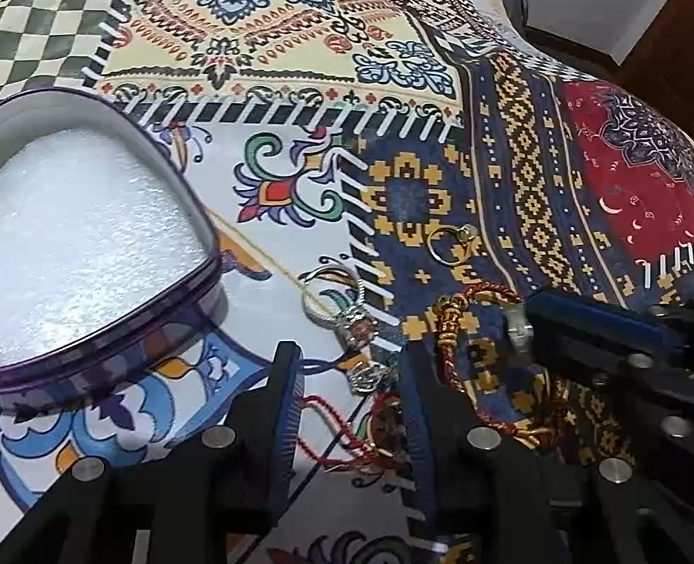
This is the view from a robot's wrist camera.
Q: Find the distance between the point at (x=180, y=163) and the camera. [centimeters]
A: The point at (x=180, y=163) sits about 16.0 cm away.
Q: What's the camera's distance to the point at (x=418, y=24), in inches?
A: About 9.3 in from the camera.
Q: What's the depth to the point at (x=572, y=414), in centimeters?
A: I'd say 15.8 cm.
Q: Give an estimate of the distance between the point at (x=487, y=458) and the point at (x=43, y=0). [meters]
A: Looks like 0.255 m.
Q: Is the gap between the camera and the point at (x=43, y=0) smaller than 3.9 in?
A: No
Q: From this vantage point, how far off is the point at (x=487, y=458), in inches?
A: Around 2.9 in.
